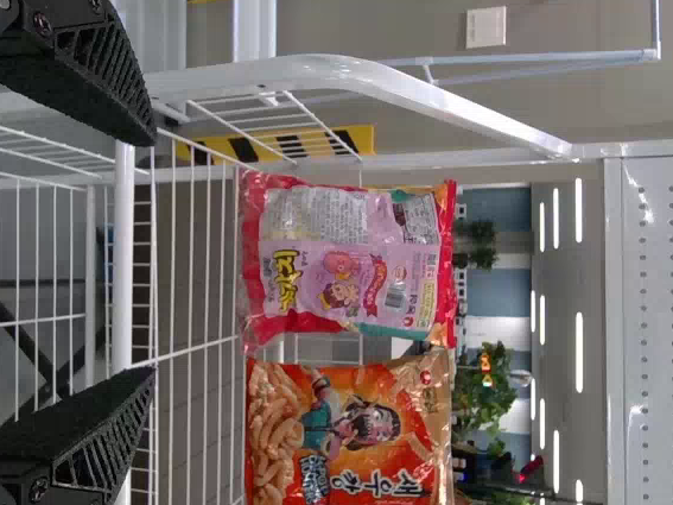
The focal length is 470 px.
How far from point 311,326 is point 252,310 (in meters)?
0.06

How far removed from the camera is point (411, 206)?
18.17 inches

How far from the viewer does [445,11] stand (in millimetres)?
1481

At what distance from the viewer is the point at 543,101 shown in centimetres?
137.7

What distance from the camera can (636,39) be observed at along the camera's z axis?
131.1 centimetres

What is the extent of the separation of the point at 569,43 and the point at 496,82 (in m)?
0.23

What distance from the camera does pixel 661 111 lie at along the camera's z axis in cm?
128.4

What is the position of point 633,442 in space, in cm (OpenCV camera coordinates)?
(28.0, 18.0, 43.4)

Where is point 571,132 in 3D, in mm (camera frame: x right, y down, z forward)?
(695, -355, 1370)

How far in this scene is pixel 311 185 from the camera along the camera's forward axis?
18.09 inches

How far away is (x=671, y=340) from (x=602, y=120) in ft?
3.63

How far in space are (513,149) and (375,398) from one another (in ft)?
0.94

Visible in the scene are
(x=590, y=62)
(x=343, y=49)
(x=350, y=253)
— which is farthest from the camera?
(x=343, y=49)

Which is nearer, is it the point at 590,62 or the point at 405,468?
the point at 405,468

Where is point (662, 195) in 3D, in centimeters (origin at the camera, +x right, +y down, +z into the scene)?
(30.7, -5.4, 43.4)

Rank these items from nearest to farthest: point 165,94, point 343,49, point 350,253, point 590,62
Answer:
point 165,94, point 350,253, point 590,62, point 343,49

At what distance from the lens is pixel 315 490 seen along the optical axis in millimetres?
463

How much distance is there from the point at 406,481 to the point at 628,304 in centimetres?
27.4

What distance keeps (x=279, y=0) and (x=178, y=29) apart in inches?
15.53

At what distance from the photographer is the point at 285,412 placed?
46.3 cm

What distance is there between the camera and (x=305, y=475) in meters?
0.46

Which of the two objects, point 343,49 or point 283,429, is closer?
point 283,429

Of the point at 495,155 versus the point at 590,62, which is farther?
the point at 590,62
